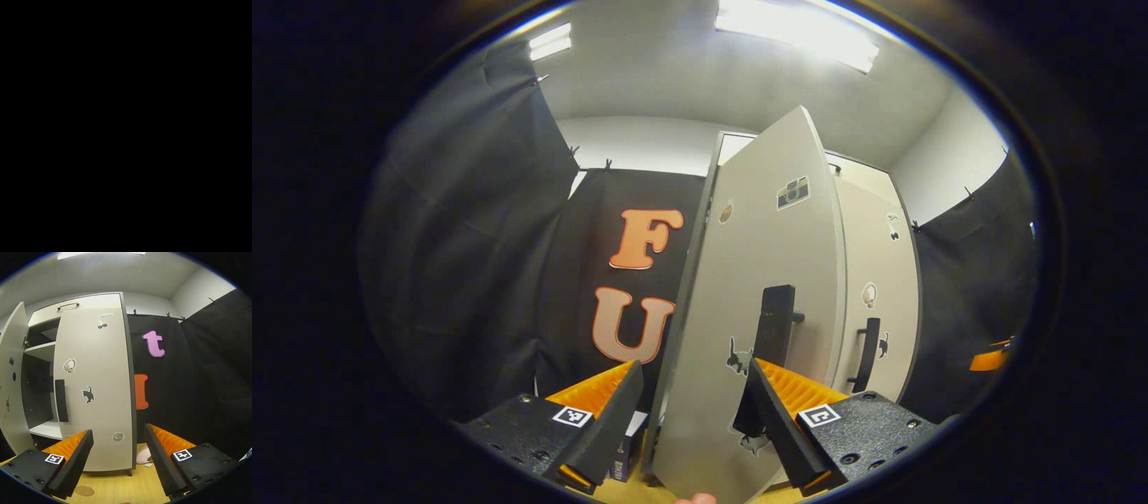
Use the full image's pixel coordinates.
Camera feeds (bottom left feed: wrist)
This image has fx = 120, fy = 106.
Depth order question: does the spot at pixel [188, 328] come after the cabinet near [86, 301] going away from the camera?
yes
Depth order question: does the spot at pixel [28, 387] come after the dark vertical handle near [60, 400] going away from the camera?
yes
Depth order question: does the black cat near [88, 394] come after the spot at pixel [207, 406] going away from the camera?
no
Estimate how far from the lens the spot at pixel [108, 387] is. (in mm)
approximately 369 mm
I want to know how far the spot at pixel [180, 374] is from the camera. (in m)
approximately 0.886 m
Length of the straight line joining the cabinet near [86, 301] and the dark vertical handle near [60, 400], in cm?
approximately 53.9 cm
